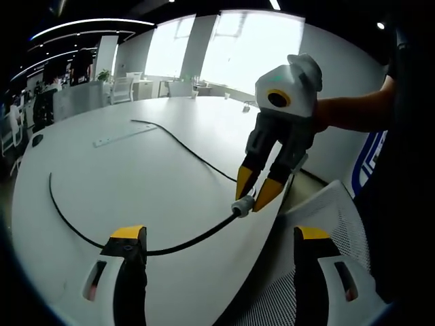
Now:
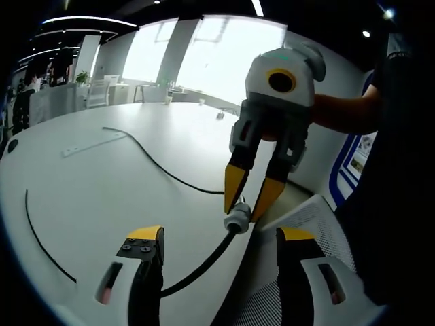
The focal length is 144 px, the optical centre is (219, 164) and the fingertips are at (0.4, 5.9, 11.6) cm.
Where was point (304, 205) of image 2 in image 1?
[326, 190]
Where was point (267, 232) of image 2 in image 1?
[291, 216]
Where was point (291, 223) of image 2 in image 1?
[314, 207]
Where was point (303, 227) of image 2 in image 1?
[324, 211]
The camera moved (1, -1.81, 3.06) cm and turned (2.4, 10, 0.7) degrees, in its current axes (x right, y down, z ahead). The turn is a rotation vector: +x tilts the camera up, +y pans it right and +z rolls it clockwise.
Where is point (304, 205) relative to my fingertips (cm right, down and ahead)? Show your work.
In image 1: (326, 190)
Lens distortion: too large to triangulate
Estimated depth ≈ 25.8 cm
Right of the camera ≈ 18.0 cm
Down from the camera ≈ 8.7 cm
From the fingertips = (right, down, depth) − fingertips = (18.0, 8.7, 25.8) − (0.4, 5.9, 11.6) = (17.6, 2.8, 14.2) cm
If I closed now, would that point be between the fingertips? no
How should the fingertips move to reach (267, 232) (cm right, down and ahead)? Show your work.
In image 1: (291, 216)
Lens distortion: large, but it mostly cancels out here
Corrected for the turn = (291, 216) rotated by (-2.4, -10, -0.7) degrees = (263, 218)
Disparity in y = 218 − 232 = -14 px
Pixels from centre = 218 − 164 = 54 px
Depth = (focal length × move down − pixels from centre × move ahead) / disparity = (144 × (-1.81) − 54 × 3.06) / (-14) = (-260.64 − 165.24) / (-14) = -425.88 / (-14) = 30.4 cm
Right of the camera ≈ 11.4 cm
Down from the camera ≈ 16.3 cm
From the fingertips = (right, down, depth) − fingertips = (11.4, 16.3, 30.4) − (0.4, 5.9, 11.6) = (11.0, 10.4, 18.8) cm
If I closed now, would that point be between the fingertips? no
